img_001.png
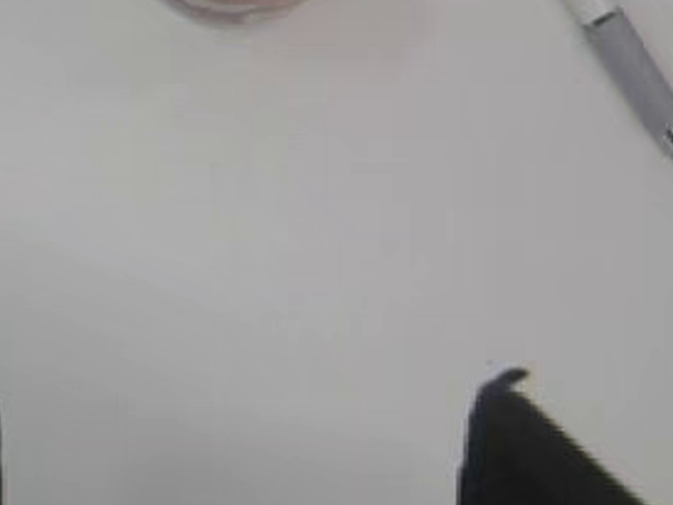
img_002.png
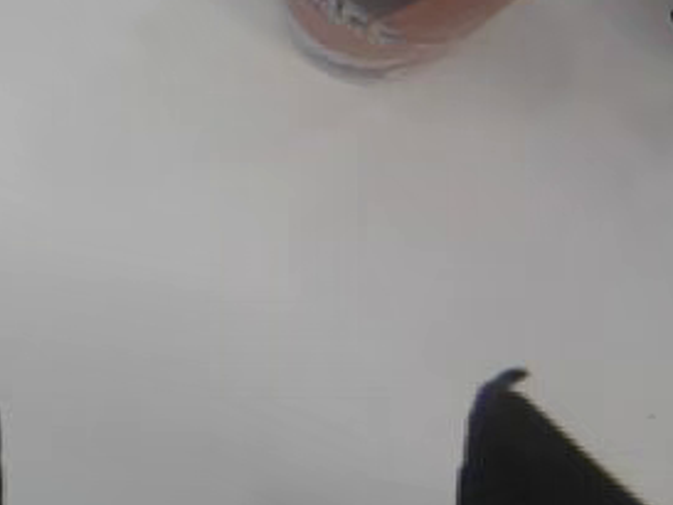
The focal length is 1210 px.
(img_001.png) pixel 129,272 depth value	34 cm
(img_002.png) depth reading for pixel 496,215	36 cm
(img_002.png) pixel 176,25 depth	35 cm
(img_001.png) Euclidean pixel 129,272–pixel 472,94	12 cm
